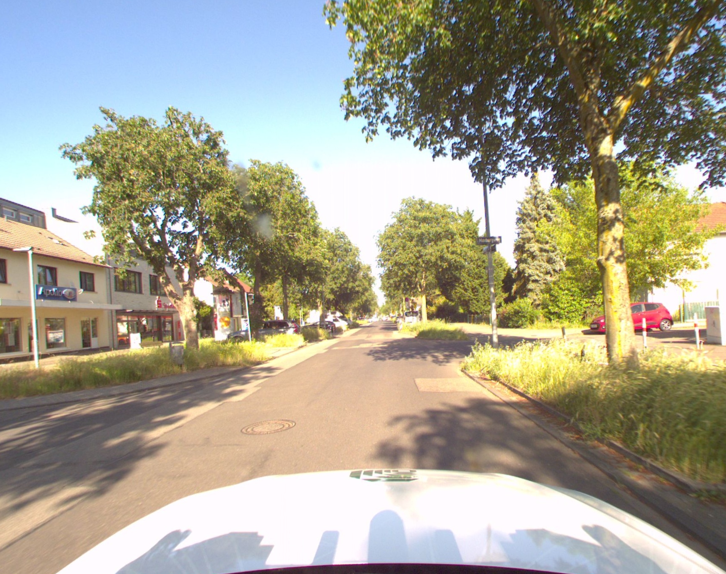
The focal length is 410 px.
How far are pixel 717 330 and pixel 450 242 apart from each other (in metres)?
24.6

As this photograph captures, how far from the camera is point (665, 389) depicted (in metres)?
4.11

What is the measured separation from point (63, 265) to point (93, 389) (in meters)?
20.0

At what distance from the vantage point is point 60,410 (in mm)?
8783

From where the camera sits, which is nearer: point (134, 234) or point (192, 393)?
point (192, 393)

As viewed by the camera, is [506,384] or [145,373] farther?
[145,373]

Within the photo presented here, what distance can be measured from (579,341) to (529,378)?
11.0 ft

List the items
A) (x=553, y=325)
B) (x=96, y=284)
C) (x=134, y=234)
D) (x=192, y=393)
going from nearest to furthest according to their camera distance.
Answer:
(x=192, y=393) < (x=134, y=234) < (x=553, y=325) < (x=96, y=284)

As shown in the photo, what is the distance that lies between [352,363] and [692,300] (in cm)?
2150

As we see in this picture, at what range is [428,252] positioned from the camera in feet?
104

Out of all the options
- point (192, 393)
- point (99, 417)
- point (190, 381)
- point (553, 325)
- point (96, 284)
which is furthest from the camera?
point (96, 284)

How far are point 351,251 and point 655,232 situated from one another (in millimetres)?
35359

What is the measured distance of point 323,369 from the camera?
1257 centimetres

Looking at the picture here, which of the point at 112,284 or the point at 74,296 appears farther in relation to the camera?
the point at 112,284

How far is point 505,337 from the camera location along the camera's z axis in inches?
870

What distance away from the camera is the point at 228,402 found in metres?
8.13

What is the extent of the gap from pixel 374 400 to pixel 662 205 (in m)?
20.4

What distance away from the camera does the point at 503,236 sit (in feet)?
37.6

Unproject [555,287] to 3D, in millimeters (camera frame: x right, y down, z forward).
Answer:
(12081, 46, 25128)

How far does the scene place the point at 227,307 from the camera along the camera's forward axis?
99.4ft

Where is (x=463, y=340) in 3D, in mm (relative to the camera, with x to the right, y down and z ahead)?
(5588, 2937, 22210)

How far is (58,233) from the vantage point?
31330 mm

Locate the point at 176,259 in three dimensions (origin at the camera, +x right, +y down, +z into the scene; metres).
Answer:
(-8.49, -1.19, 19.37)
